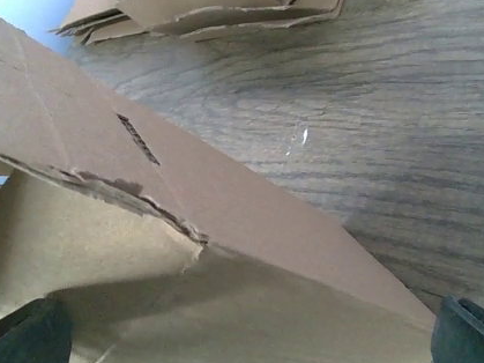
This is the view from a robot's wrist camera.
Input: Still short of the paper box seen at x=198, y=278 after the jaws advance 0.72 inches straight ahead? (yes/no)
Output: No.
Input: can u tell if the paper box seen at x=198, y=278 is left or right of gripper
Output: My answer: left.
